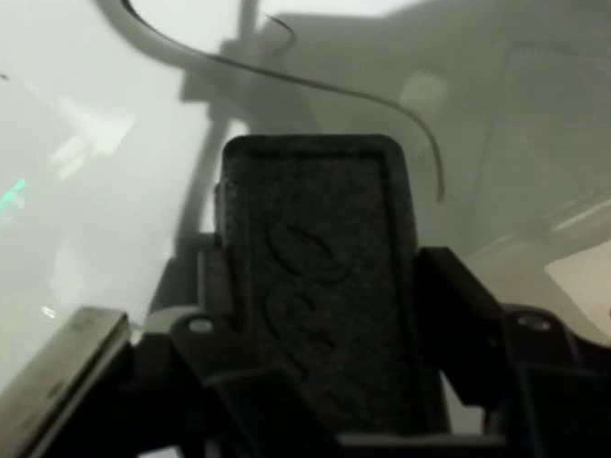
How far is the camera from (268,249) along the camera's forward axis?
16.2 cm

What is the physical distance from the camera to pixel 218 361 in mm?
109

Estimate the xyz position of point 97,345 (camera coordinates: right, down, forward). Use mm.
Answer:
(-35, 20, 110)

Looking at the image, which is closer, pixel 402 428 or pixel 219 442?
pixel 219 442

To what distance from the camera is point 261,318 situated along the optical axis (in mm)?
155

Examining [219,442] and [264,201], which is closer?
[219,442]

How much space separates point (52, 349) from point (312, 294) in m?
0.067

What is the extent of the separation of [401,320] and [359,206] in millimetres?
31

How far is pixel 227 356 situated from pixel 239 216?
5.7 cm

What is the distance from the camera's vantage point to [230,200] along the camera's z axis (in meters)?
0.164

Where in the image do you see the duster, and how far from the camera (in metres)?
(322, 215), 0.169 metres

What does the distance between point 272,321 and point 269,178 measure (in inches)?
1.49

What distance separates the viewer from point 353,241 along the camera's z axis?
16.7cm

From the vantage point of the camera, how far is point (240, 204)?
0.164 metres

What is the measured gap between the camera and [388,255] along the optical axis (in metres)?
0.167

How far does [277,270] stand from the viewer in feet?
0.525

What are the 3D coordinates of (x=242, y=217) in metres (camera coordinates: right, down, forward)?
(-0.016, -0.003, 0.163)
